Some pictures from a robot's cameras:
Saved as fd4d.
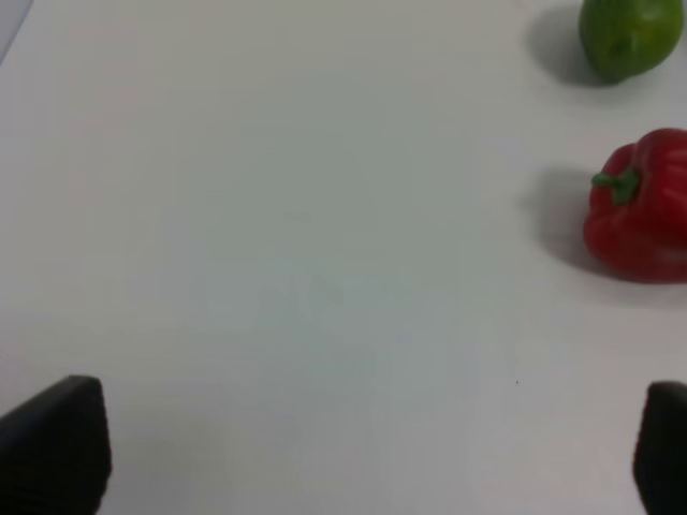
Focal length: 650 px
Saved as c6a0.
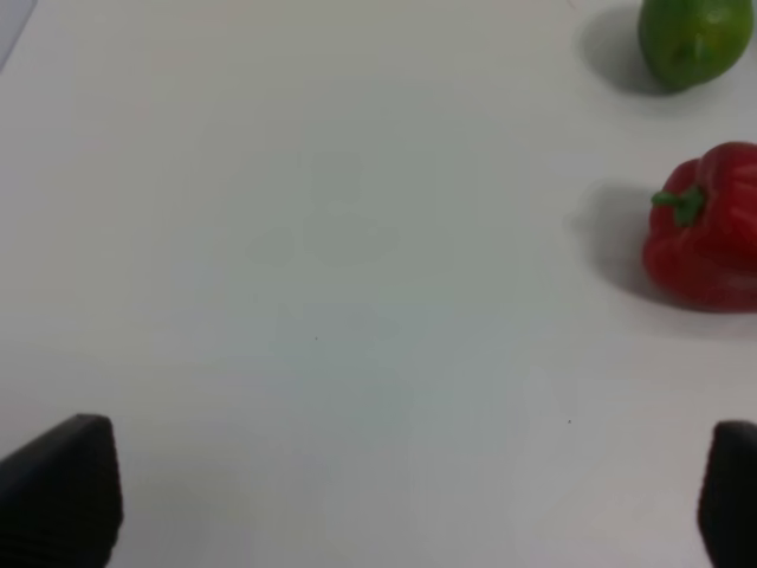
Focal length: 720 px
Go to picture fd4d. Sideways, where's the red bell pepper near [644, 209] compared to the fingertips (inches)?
Right by 6.4 inches

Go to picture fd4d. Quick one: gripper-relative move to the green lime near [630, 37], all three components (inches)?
Right by 7.0 inches / up by 1.7 inches / forward by 13.3 inches

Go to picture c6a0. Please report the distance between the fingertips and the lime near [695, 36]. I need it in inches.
15.1 inches

